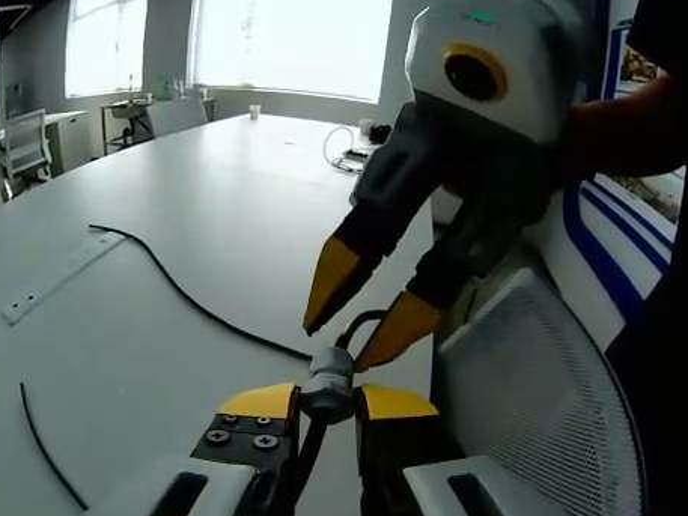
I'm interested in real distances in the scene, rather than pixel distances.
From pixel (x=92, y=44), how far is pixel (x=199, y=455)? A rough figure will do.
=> approx. 4699 mm
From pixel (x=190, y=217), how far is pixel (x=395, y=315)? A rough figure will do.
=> approx. 608 mm
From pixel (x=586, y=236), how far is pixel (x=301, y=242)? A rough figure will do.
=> approx. 1919 mm
